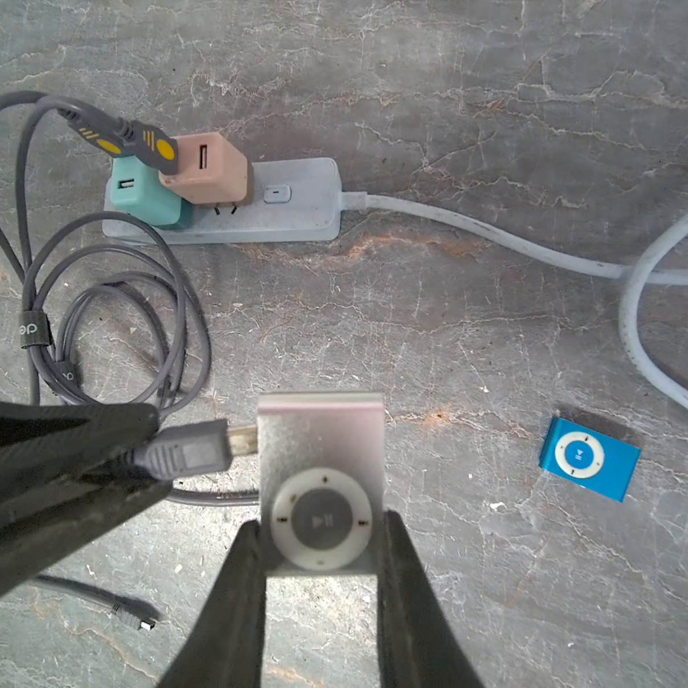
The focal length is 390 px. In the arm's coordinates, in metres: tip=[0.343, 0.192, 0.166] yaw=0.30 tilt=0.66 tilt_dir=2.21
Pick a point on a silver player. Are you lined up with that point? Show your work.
Silver player: pixel (320, 440)
Going straight down, the gripper lands at: (313, 553)
Gap right in the picture: about 0.005 m
Gap up in the picture: about 0.027 m
Picture right, in the arm's axes = (cos(yaw), sin(yaw)) = (cos(0.30), sin(0.30)) = (0.955, 0.296)
Picture up, in the arm's axes = (-sin(yaw), cos(yaw)) = (-0.296, 0.955)
Move = gap right * picture right + gap up * picture up = 0.005 * (0.955, 0.296) + 0.027 * (-0.296, 0.955) = (-0.003, 0.027) m
Goal = tip + move = (0.343, 0.192) + (-0.003, 0.027) = (0.340, 0.219) m
Length of the move = sqrt((-0.003)^2 + 0.027^2) = 0.027 m
Lined up (within 0.02 m)? 0.027 >= 0.02, so no
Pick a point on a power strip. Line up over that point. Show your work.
Power strip: pixel (298, 204)
Going straight down, the gripper lands at: (313, 553)
Gap right in the picture: about -0.040 m
Gap up in the picture: about 0.147 m
Picture right, in the arm's axes = (cos(yaw), sin(yaw)) = (cos(0.30), sin(0.30)) = (0.955, 0.296)
Picture up, in the arm's axes = (-sin(yaw), cos(yaw)) = (-0.296, 0.955)
Move = gap right * picture right + gap up * picture up = -0.040 * (0.955, 0.296) + 0.147 * (-0.296, 0.955) = (-0.082, 0.129) m
Goal = tip + move = (0.343, 0.192) + (-0.082, 0.129) = (0.261, 0.321) m
Length of the move = sqrt((-0.082)^2 + 0.129^2) = 0.153 m
Lined up before moving (within 0.02 m)? 0.153 >= 0.02, so no
